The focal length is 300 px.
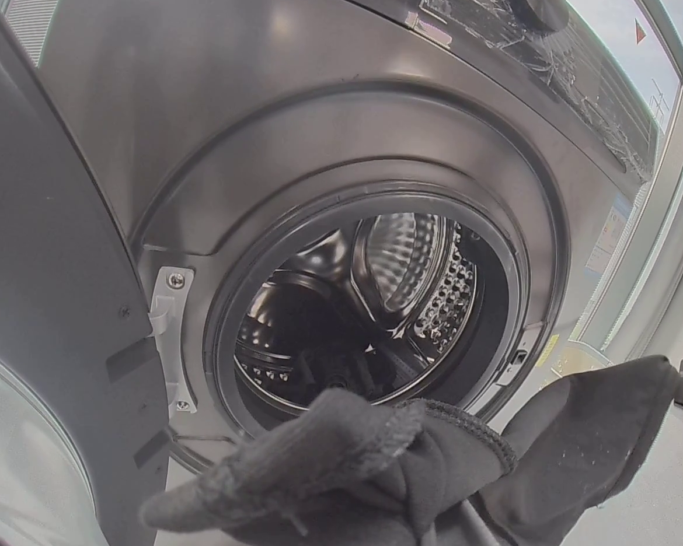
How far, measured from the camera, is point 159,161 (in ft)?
0.519

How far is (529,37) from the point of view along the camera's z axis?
0.536ft

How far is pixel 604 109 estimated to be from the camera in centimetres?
20.2

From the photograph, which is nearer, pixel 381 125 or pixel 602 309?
pixel 381 125

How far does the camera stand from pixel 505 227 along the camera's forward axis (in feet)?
0.814

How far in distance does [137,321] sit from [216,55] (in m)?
0.146

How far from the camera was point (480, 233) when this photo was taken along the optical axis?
239 mm

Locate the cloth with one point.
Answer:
(356, 444)

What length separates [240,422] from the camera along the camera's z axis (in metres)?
0.253

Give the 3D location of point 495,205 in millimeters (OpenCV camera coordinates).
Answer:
(131, -62, 239)

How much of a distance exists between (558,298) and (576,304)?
0.153 ft

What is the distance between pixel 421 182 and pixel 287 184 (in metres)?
0.095

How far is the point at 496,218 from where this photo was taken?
0.242 metres

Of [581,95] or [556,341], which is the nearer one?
[581,95]

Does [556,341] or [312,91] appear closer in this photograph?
[312,91]

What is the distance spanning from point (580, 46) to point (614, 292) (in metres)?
1.951

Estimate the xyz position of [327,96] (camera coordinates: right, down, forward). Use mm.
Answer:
(-12, -108, 174)

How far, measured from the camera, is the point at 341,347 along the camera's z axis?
0.489 metres
